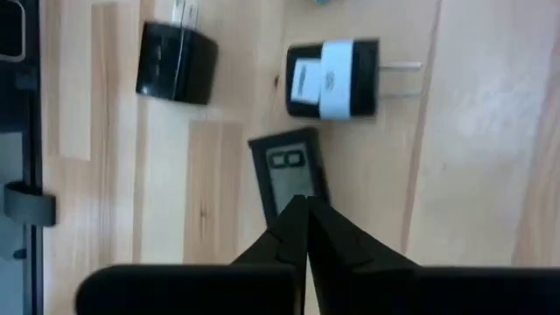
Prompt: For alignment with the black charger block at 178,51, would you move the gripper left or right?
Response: Going by the photo, left.

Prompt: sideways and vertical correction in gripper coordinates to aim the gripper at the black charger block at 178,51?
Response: It's 6.3cm left and 5.7cm up in the gripper's frame.

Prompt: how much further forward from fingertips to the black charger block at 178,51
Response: 5.7cm along the approach axis.

